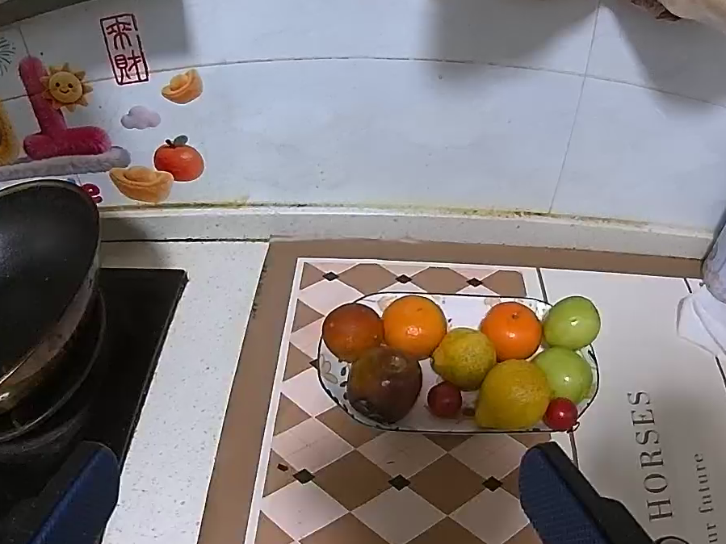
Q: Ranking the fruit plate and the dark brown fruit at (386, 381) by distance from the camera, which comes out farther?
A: the fruit plate
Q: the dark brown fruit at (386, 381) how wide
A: 62 millimetres
